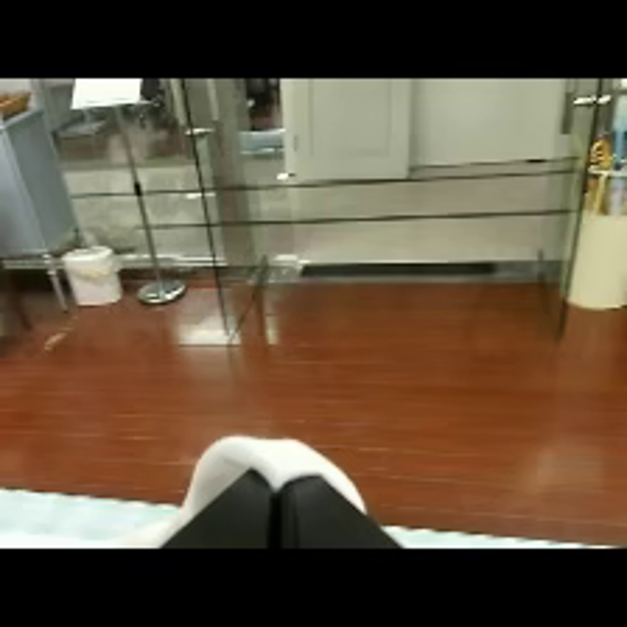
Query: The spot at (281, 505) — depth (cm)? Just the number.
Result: 17.9
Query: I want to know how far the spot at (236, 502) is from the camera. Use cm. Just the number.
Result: 15.5
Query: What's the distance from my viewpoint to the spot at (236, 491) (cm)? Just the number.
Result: 16.3
